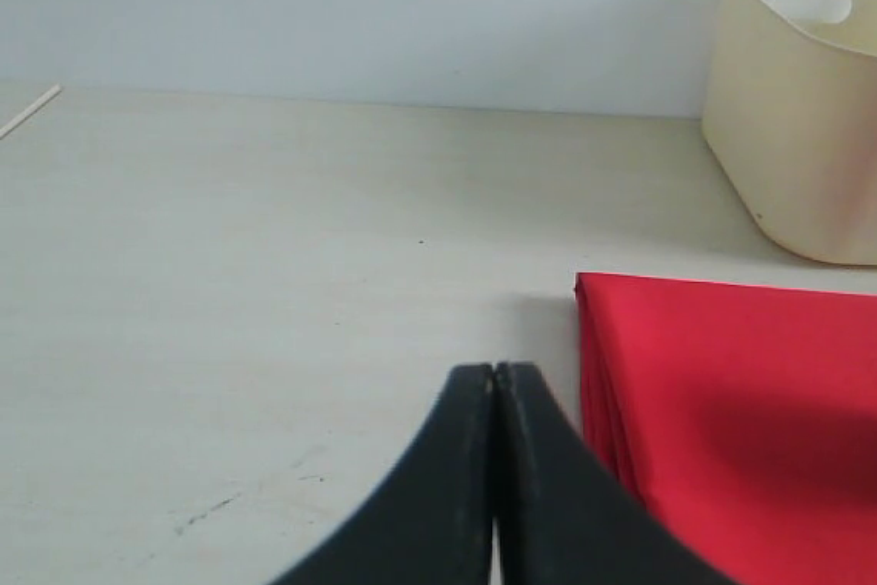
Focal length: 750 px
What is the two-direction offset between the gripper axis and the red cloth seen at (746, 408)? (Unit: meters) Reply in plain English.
Go 0.116 meters to the right and 0.132 meters down.
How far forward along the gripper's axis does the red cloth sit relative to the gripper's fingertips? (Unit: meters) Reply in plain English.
I'd say 0.194 meters.
